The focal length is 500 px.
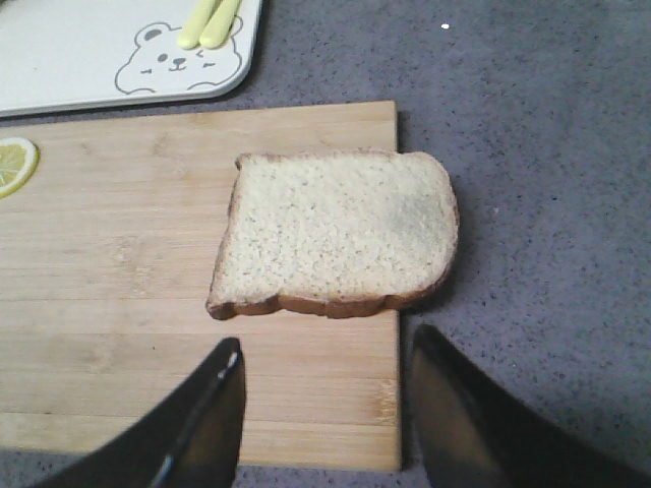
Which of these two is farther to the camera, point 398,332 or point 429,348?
point 398,332

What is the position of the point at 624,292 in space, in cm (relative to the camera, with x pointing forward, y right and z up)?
(27.4, 16.4, -3.2)

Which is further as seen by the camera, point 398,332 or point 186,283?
point 186,283

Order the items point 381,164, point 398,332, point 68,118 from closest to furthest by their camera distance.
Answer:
1. point 398,332
2. point 381,164
3. point 68,118

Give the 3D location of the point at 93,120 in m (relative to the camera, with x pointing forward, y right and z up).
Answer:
(0.399, -0.181, 0.088)

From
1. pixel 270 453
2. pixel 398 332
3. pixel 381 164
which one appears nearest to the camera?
pixel 270 453

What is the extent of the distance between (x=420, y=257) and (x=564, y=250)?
9.0cm

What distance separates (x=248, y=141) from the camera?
359 mm

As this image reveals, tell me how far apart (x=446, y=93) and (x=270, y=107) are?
5.35 inches

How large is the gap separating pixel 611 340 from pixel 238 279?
201 mm

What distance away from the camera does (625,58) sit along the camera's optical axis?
1.184ft

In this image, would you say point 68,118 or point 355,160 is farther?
point 68,118

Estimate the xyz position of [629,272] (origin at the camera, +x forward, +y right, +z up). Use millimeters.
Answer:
(279, 170, -22)

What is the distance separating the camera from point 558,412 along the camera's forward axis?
24.9 centimetres

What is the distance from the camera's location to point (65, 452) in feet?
0.885

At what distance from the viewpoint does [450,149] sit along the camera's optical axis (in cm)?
34.6

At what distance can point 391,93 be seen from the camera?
0.384 meters

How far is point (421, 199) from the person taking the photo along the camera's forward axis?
0.288m

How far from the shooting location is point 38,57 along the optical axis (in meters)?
0.482

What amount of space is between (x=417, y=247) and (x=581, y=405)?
11.0cm

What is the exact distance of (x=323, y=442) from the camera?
24.6cm

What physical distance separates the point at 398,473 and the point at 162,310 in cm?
15.9

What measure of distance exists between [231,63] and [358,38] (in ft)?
0.361
